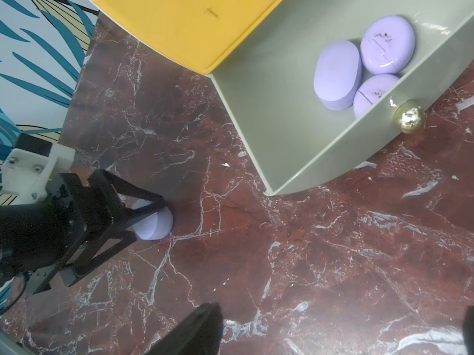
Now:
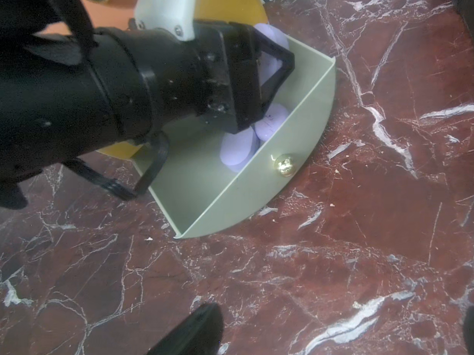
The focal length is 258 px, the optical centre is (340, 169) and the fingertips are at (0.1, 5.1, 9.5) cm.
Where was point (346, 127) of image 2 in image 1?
out of view
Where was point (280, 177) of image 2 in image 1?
[396, 131]
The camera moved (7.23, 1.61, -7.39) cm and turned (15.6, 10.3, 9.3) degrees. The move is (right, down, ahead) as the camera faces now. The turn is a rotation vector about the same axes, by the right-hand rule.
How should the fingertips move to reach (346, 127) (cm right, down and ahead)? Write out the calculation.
In image 1: out of view, so can't triangulate
Depth by eye ≈ 33.8 cm
Right of the camera ≈ 0.8 cm
Down from the camera ≈ -5.1 cm
From the fingertips = (right, down, depth) - fingertips = (0.8, -5.1, 33.8) - (0.1, 5.1, 9.5) = (0.7, -10.2, 24.3) cm
Between the fingers? no
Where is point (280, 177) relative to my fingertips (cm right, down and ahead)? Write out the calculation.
In image 1: (396, 131)
Lens distortion: small
With the camera's turn undone = (396, 131) rotated by (-15.6, -10.3, -9.3) degrees = (347, 197)
Shift in x = 347 - 280 = 67 px
Pixels from centre = 347 - 340 = 7 px
Depth = (focal length × move right - pixels from centre × move ahead) / shift = (258 × 7.23 - 7 × (-7.39)) / 67 = (1865.34 - (-51.73)) / 67 = 1917.07 / 67 = 28.6 cm
Right of the camera = (x - centre x) × depth / focal length = (280 - 340) × 28.6 / 258 = -6.7 cm
Down from the camera = (y - centre y) × depth / focal length = (177 - 169) × 28.6 / 258 = 0.9 cm
From the fingertips = (right, down, depth) - fingertips = (-6.7, 0.9, 28.6) - (0.1, 5.1, 9.5) = (-6.8, -4.2, 19.1) cm
Between the fingers? no
